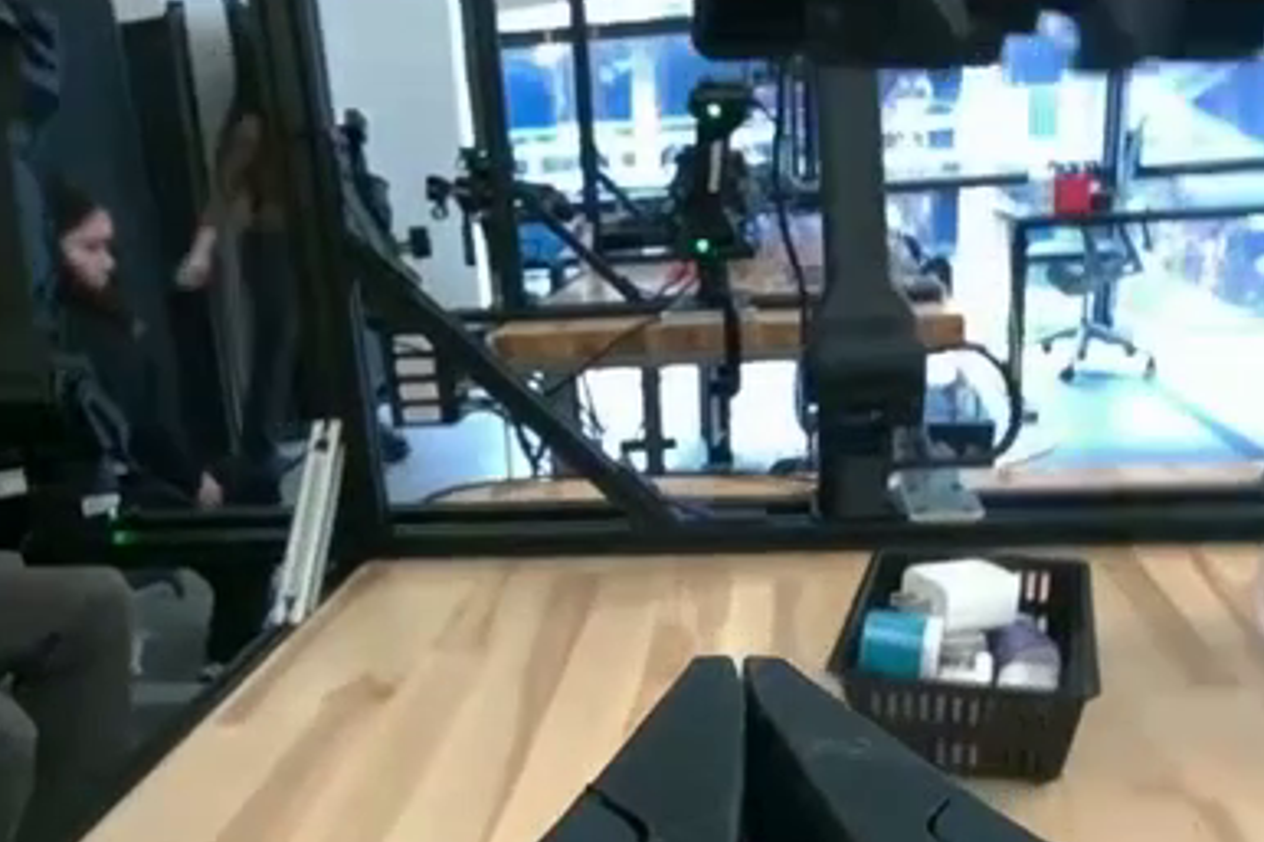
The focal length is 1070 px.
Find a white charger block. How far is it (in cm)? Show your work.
Location: (970, 591)
Endpoints: (898, 594), (1020, 594)
Size in the image = 1020 - 898 = 122 px
Actual size ~ 5.9 cm
Depth = focal length * actual size / size in the image = 1070 * 5.9 / 122 = 51.7 cm
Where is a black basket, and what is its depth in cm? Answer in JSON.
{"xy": [984, 732], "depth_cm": 46.1}
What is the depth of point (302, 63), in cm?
67.0
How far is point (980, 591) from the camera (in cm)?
52.3
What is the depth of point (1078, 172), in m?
3.681
